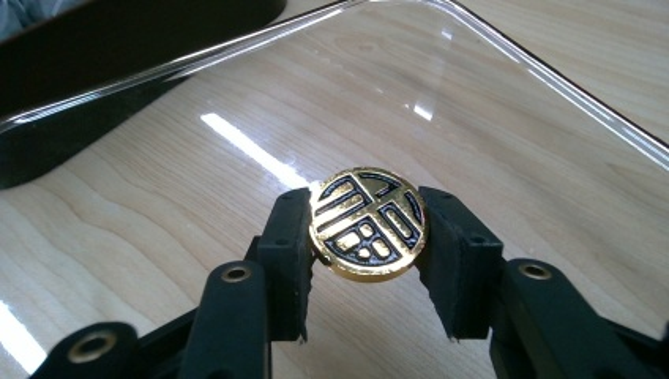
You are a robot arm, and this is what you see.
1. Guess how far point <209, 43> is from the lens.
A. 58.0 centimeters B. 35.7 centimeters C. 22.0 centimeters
C
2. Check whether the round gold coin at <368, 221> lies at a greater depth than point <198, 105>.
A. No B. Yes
A
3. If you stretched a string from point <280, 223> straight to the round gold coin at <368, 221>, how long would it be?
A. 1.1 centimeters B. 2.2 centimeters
B
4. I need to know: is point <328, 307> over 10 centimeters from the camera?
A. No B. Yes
B
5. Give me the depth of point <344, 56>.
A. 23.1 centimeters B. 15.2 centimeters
A
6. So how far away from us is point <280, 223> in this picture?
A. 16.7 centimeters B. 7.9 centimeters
B
